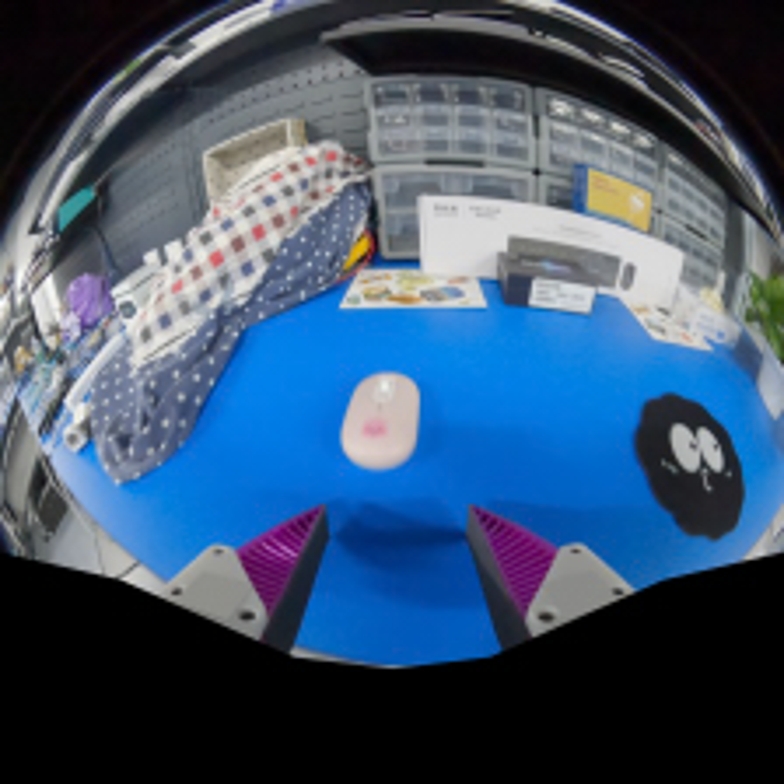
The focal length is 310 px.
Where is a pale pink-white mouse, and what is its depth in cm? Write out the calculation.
Location: (379, 414)
Edge pixels: (344, 420), (418, 420)
Apparent span = 418 - 344 = 74 px
Real span ≈ 5.8 cm
Depth = focal length × real span / apparent span = 310 × 5.8 / 74 = 24.3 cm
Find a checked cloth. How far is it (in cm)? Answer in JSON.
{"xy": [211, 299], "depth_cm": 36.3}
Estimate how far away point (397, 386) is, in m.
0.268
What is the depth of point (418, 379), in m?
0.309
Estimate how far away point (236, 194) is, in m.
0.419
